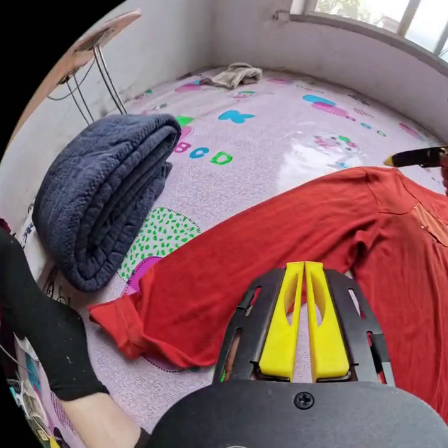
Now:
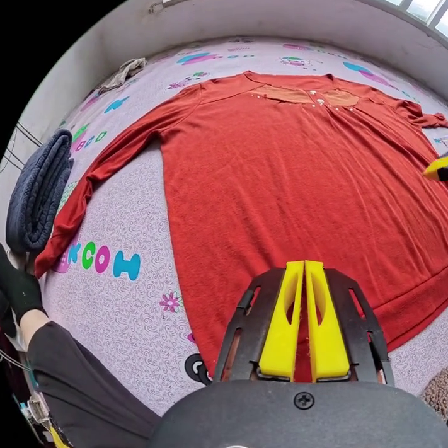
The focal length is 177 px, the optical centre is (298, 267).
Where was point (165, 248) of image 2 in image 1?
hidden
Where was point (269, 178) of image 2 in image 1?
[433, 347]
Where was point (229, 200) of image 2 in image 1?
[411, 367]
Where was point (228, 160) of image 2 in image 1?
[412, 321]
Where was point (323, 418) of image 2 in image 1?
on the gripper
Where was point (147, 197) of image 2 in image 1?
hidden
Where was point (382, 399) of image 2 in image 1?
on the gripper
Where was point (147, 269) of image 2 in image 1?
hidden
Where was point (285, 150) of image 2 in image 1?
[442, 317]
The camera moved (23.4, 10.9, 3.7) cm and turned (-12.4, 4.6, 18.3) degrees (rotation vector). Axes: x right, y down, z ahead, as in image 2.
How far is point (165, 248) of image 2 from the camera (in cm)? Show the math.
Match in image 1: hidden, so can't triangulate
Estimated depth: about 15.5 cm
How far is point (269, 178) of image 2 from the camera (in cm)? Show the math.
Match in image 1: (433, 347)
Lens distortion: too large to triangulate
Estimated depth: about 19.1 cm
